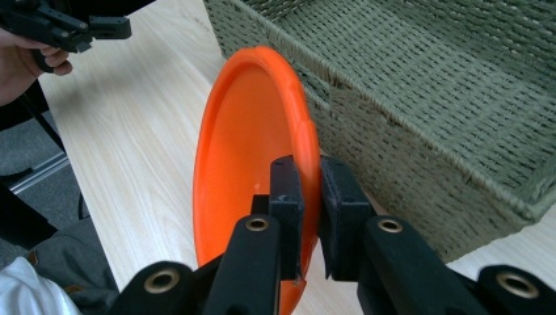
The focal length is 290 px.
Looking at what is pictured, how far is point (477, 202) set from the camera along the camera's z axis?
169 millimetres

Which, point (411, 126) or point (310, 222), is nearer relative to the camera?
point (310, 222)

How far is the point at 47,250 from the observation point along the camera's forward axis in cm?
40.2

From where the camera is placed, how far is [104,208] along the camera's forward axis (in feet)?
1.059

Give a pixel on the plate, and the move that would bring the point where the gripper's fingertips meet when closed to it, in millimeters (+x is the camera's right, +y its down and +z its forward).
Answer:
[253, 171], offset (-25, 3, 87)

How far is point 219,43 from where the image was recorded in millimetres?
402

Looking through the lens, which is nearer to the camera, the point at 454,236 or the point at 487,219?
the point at 487,219

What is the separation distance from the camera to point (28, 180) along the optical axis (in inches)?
49.62

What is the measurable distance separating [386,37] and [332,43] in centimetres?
7.3

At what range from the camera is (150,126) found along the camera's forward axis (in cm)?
37.6

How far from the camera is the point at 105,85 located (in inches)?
17.03

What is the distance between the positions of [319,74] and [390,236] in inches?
7.35

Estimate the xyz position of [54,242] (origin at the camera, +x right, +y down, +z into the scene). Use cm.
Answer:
(-32.1, 12.2, 40.7)

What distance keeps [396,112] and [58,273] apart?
1.473ft

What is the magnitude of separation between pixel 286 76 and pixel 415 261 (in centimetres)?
8.0

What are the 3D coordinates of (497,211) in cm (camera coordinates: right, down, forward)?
(12.6, 3.1, 16.1)

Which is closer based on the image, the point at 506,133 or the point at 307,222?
the point at 307,222

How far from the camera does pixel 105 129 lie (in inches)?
15.20
